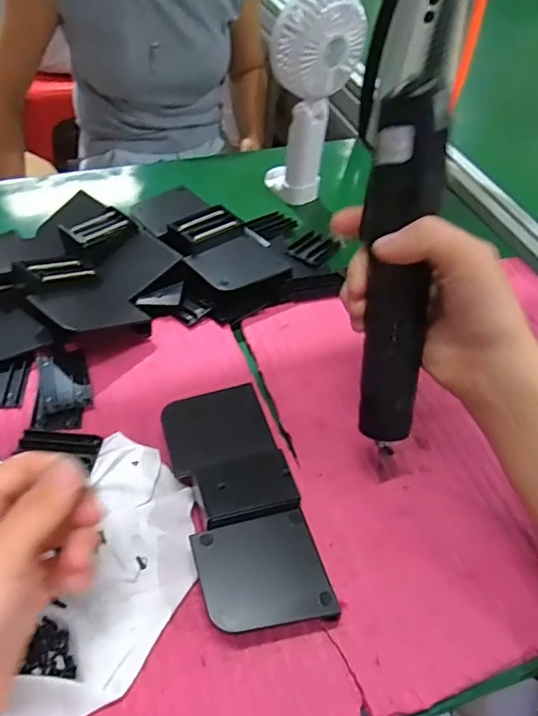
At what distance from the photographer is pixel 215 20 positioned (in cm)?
83.7

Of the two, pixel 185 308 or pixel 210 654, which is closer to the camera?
pixel 210 654

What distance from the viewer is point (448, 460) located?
0.381m

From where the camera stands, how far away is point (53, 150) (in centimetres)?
149.9

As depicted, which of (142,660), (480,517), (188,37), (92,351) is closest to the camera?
(142,660)

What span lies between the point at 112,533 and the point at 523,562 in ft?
0.850

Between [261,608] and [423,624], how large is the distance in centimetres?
9.7

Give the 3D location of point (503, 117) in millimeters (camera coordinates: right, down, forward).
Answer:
(651, -667, 1542)

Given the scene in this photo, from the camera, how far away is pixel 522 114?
4.878 feet

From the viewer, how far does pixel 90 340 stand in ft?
1.348

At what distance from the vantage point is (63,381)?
15.00 inches

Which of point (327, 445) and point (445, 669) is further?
point (327, 445)

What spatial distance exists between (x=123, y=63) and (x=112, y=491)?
0.735 metres

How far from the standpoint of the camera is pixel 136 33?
2.599 feet

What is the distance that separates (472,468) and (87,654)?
0.899ft

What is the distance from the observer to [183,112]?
90.1 cm

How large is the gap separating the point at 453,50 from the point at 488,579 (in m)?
0.558

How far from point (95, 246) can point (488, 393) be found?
34.6 centimetres

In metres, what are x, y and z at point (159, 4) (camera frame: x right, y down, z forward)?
(-0.160, -0.512, 0.790)

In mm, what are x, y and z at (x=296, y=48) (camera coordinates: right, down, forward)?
(23, -268, 476)

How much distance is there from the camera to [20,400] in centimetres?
38.0

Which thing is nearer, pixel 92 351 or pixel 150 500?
pixel 150 500

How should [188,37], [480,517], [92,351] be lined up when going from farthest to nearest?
[188,37] → [92,351] → [480,517]
